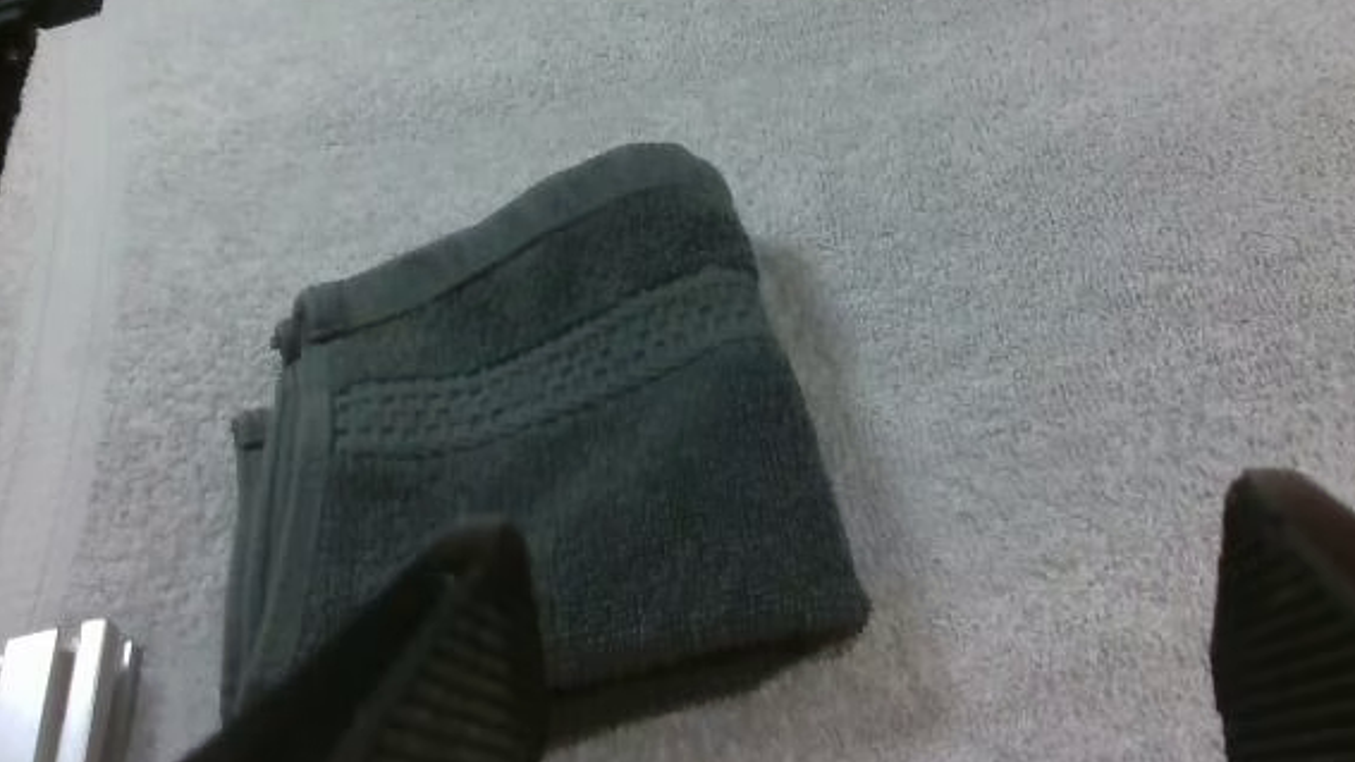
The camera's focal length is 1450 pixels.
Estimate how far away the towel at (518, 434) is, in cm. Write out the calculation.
True size: about 12.7 cm
Endpoints: (241, 492), (791, 379)
Size in pixels = sqrt((791 - 241)^2 + (492 - 379)^2) = 561 px
Distance = focal length * true size / size in pixels = 1450 * 12.7 / 561 = 32.8 cm
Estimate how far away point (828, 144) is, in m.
0.40
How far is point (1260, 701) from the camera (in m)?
0.10
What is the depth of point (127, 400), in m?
0.37
